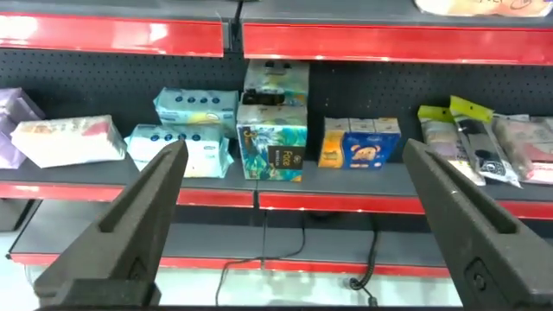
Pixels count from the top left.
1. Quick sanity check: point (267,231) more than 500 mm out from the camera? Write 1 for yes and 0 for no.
1
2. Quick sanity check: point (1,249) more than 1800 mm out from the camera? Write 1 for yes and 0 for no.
0
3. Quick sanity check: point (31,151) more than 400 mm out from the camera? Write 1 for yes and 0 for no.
1
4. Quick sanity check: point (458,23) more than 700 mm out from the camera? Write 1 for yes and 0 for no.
0
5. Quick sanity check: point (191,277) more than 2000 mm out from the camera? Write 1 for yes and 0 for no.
0
